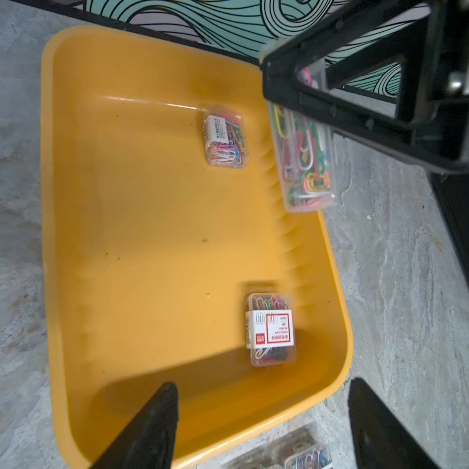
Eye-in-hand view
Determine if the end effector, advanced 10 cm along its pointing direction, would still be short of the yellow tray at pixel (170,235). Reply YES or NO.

YES

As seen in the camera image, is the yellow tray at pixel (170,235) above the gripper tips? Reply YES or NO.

YES

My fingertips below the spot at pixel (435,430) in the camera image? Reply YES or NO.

NO

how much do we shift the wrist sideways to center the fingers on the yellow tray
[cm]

left: 10.1

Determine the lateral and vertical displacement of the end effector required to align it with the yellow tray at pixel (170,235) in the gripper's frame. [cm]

left: 10.1, down: 3.7

